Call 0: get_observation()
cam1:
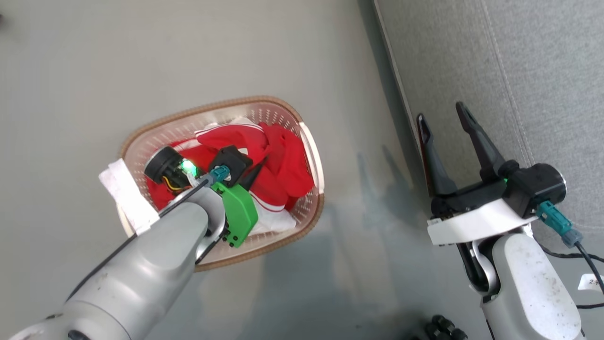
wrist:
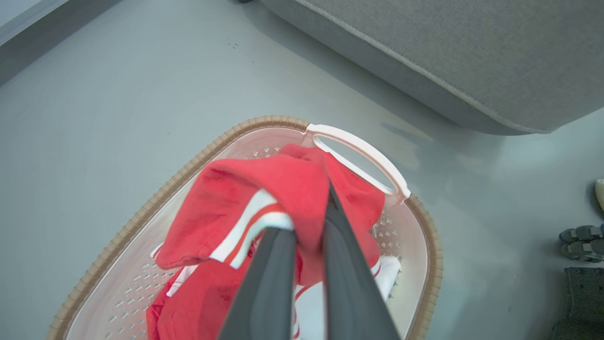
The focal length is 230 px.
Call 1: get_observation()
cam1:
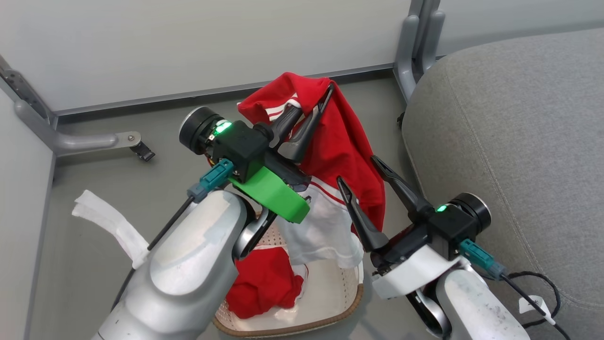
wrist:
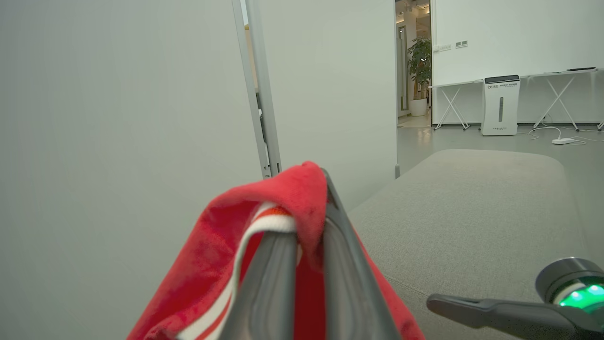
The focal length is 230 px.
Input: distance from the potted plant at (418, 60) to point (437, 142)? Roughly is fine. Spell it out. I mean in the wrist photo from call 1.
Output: Two hundred twenty-one centimetres
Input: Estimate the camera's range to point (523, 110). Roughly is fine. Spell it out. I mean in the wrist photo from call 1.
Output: Two hundred eighty-two centimetres
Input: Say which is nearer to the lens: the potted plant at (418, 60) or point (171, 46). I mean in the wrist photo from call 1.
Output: Point (171, 46)
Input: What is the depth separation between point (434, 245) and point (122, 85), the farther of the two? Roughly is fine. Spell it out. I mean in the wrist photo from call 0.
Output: Nineteen centimetres
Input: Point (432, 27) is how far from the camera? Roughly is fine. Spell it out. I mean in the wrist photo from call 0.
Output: Twenty-six centimetres
